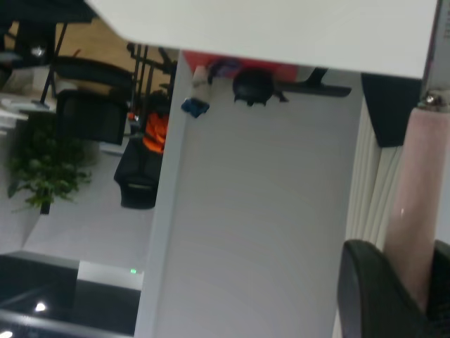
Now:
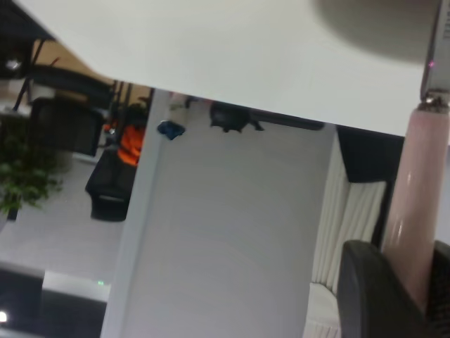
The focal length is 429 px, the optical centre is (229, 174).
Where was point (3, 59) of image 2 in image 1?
[27, 47]
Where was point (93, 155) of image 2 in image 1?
[120, 144]
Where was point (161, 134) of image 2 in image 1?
[185, 113]
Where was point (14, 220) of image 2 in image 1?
[47, 213]
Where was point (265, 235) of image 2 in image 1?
[295, 207]
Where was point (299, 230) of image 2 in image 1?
[330, 201]
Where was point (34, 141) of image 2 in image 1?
[61, 133]
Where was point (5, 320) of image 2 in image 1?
[43, 309]
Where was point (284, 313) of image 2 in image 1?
[318, 284]
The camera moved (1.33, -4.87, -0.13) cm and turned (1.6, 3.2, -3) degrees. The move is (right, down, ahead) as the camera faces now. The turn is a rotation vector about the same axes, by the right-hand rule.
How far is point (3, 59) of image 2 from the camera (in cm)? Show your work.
Same point in image 1: (27, 47)
Lens distortion: small
With the camera's turn undone = (27, 47) rotated by (-1.6, -3.2, 3) degrees = (6, 45)
Disparity in y = 45 - 59 = -14 px
Pixels from centre = 45 - 174 = -129 px
Depth = (focal length * move down - pixels from centre * move ahead) / disparity = (429 * (-4.87) - (-129) * (-0.13)) / (-14) = (-2089.23 - 16.77) / (-14) = -2106 / (-14) = 150.4 cm
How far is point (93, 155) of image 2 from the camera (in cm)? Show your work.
Same point in image 1: (120, 144)
Lens distortion: small
With the camera's turn undone = (120, 144) rotated by (-1.6, -3.2, 3) degrees = (96, 149)
Disparity in y = 149 - 155 = -6 px, too small to triangulate
Depth ≈ 326.4 cm
